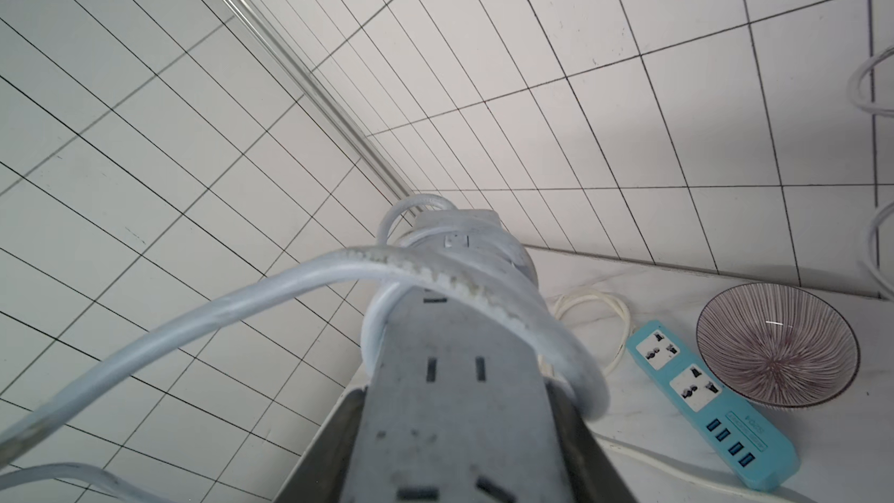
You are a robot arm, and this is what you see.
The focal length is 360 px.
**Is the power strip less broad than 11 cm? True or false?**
True.

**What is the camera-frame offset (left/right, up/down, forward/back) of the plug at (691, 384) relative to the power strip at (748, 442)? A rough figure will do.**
2 cm left / 2 cm up / 5 cm forward.

